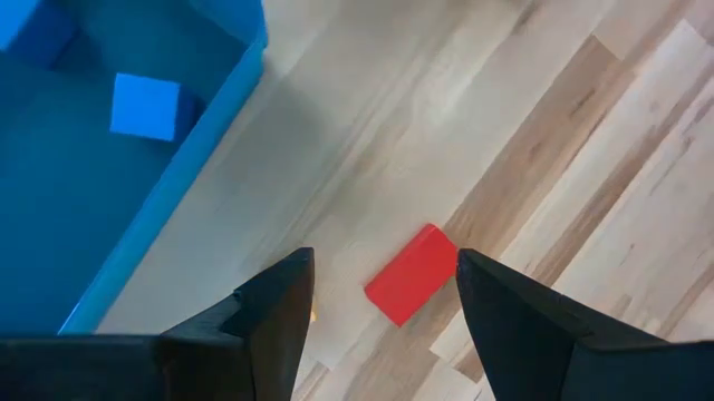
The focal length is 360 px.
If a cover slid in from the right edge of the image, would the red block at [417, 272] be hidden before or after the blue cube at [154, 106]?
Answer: Before
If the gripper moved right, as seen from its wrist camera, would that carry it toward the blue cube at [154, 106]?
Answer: No
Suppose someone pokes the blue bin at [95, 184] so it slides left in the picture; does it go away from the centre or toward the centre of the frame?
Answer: Away from the centre
